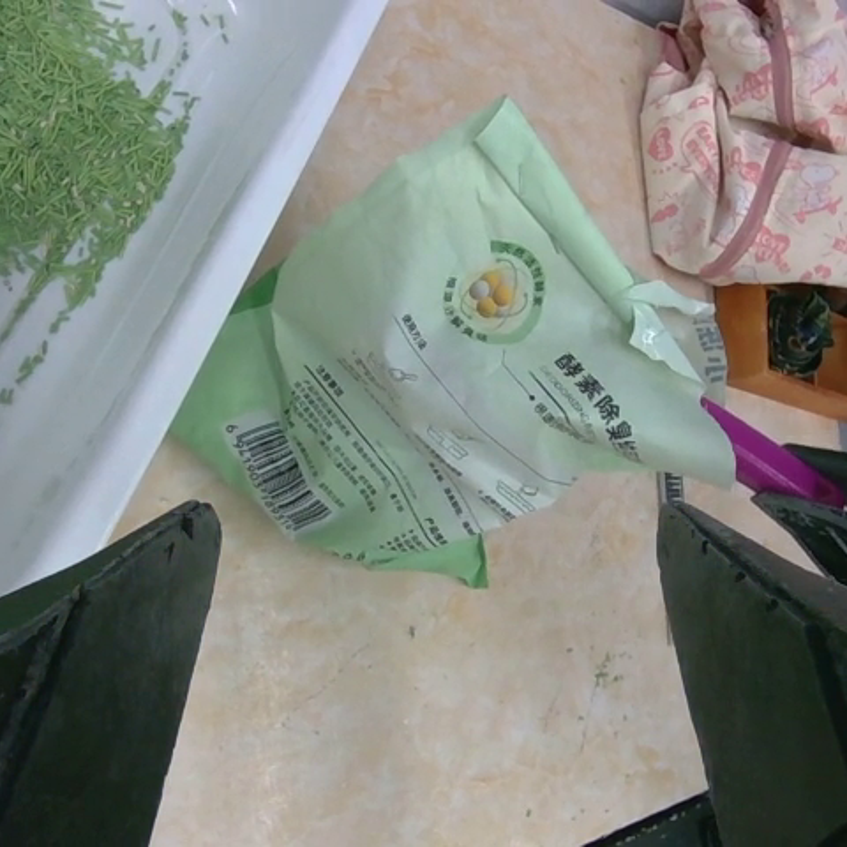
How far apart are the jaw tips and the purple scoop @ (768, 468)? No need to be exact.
About 11 inches from the purple scoop @ (768, 468).

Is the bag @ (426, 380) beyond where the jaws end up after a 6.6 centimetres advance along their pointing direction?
yes

